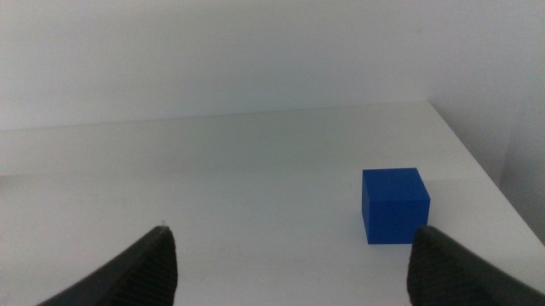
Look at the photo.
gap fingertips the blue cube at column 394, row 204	23 centimetres
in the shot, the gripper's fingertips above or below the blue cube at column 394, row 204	below
